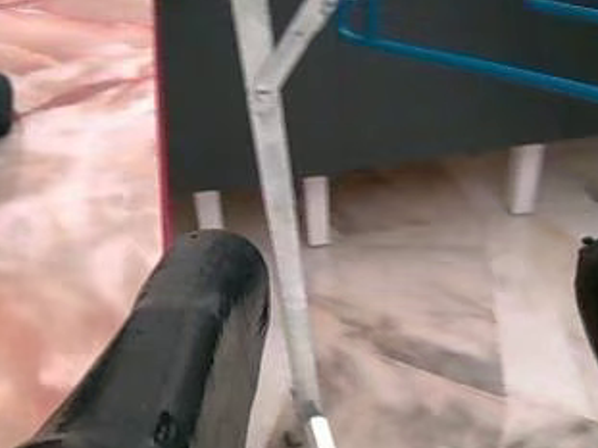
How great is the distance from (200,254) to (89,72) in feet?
0.923

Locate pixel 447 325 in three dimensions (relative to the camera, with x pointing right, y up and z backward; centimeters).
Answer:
(23.9, -16.6, -124.5)

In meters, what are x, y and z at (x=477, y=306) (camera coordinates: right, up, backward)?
(0.297, -0.139, -1.280)

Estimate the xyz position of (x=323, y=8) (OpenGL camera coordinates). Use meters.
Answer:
(0.015, 0.132, -0.475)

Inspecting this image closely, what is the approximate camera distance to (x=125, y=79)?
1.108ft

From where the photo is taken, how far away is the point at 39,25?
1.315 feet

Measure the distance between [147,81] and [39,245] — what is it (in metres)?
0.123

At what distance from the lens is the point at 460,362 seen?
1179 millimetres

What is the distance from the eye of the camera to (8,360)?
19.1 cm

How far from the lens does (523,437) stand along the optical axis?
3.462 feet

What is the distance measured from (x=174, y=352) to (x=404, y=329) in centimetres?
120.2

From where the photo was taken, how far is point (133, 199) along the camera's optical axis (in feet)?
0.834

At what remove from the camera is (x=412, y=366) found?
117.7 centimetres

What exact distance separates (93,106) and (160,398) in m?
0.270

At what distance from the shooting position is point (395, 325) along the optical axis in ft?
4.104

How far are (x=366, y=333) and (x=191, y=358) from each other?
1192mm

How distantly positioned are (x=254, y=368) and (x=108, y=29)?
0.336 m

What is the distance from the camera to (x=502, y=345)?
120.1 centimetres
